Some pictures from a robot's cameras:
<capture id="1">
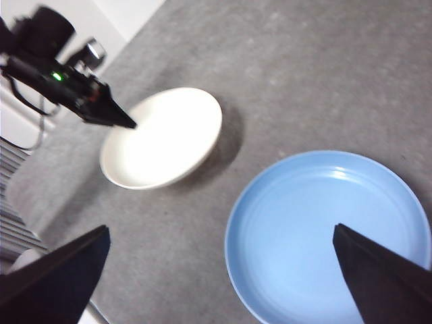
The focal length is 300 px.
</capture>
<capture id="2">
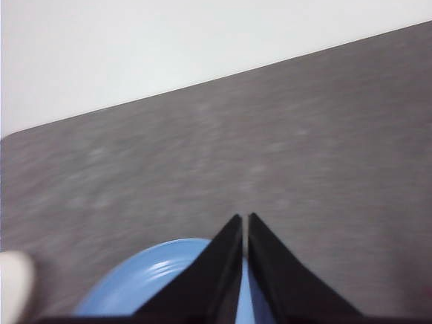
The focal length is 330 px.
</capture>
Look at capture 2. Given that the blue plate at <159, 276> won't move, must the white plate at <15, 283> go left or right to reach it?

right

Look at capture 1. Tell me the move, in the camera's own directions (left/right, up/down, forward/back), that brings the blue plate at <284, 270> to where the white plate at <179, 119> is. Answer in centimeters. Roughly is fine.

14 cm to the left, then 18 cm up, then 19 cm forward

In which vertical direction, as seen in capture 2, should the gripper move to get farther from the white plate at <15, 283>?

up

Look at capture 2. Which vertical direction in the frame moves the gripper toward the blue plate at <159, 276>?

down

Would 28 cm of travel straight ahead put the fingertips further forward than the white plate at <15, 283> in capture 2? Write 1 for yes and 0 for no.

1

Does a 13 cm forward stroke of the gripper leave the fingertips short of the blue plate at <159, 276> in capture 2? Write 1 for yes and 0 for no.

1

